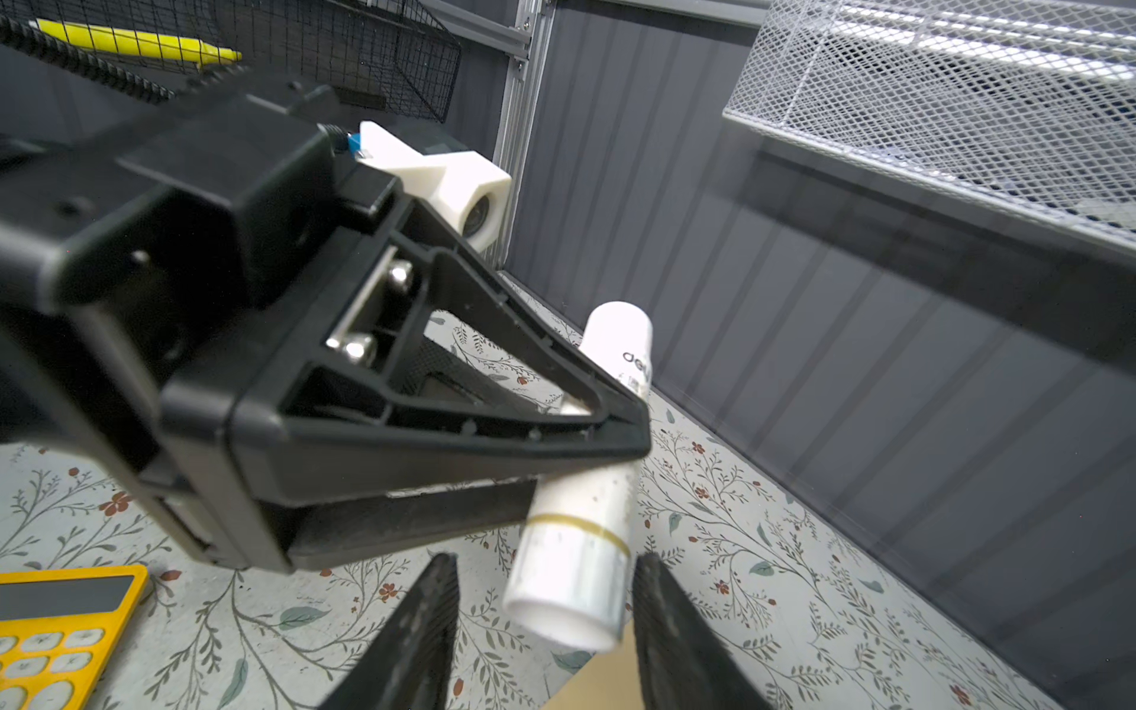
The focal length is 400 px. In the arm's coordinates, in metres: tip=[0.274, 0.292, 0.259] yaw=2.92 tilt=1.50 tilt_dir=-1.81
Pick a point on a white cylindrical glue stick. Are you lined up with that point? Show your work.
White cylindrical glue stick: pixel (570, 578)
Going straight down, the gripper lands at: (543, 573)
Error right in the picture: about 0.001 m
Error up in the picture: about -0.010 m
Picture right, in the arm's axes = (cos(yaw), sin(yaw)) = (cos(2.92), sin(2.92)) = (-0.976, 0.220)
Picture up, in the arm's axes = (-sin(yaw), cos(yaw)) = (-0.220, -0.976)
Move = error right * picture right + error up * picture up = 0.001 * (-0.976, 0.220) + (-0.010) * (-0.220, -0.976) = (0.001, 0.010) m
Goal = tip + move = (0.274, 0.292) + (0.001, 0.010) = (0.275, 0.302) m
Length of the move = sqrt(0.001^2 + 0.010^2) = 0.010 m
Lined up (within 0.02 m)? 0.010 < 0.02, so yes
